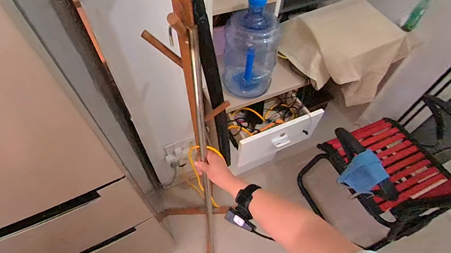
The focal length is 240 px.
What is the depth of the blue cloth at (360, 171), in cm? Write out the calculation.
Endpoints: (339, 182), (375, 154)
Actual size ≈ 18.1 cm
Size in pixels = √((375 - 339)² + (182 - 154)²) = 46 px
Depth = focal length · actual size / size in pixels = 240 · 18.1 / 46 = 94.4 cm
